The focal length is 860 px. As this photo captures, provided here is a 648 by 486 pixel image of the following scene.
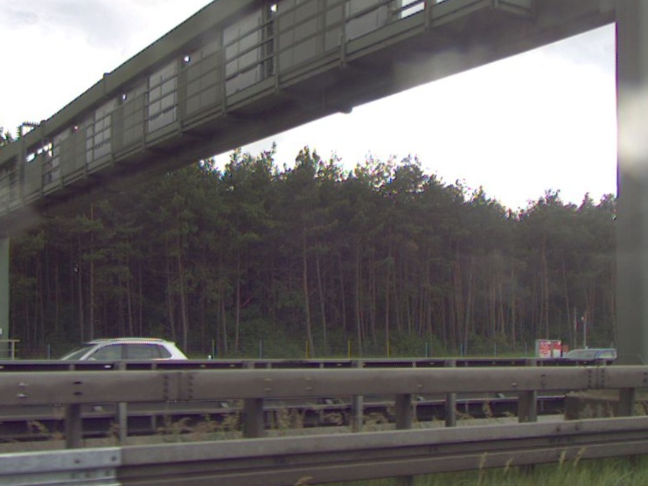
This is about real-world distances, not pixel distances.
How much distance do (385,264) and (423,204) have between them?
6804 millimetres

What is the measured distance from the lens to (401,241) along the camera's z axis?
200 ft

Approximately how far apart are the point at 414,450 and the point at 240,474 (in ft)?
4.76

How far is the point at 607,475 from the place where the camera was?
7189 mm

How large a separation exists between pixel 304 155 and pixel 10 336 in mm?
30667

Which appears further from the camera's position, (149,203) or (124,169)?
(149,203)

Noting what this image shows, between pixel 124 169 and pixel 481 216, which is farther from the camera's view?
pixel 481 216

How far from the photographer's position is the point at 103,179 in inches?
896

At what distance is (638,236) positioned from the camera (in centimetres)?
1027

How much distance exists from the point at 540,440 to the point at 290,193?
5121 cm

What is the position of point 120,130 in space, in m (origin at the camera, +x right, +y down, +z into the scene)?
(-4.79, -2.55, 20.01)

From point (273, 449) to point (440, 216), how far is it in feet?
200

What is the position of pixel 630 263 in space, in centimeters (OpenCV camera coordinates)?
(337, 25, 1019)

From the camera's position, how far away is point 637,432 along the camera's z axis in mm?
7694

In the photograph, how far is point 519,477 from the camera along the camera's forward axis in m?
6.66

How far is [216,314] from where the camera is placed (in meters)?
56.4

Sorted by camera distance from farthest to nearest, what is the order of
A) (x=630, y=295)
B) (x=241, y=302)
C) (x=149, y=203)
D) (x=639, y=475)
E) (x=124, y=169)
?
(x=241, y=302) > (x=149, y=203) > (x=124, y=169) > (x=630, y=295) > (x=639, y=475)

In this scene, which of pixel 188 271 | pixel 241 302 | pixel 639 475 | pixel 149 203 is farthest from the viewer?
pixel 241 302

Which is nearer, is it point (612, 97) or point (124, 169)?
point (612, 97)

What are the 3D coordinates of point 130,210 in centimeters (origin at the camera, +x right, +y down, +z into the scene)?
(-1192, -196, 5228)

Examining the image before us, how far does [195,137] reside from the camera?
18.9 m

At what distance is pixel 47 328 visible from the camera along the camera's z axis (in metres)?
55.0

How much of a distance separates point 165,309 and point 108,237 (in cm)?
1355
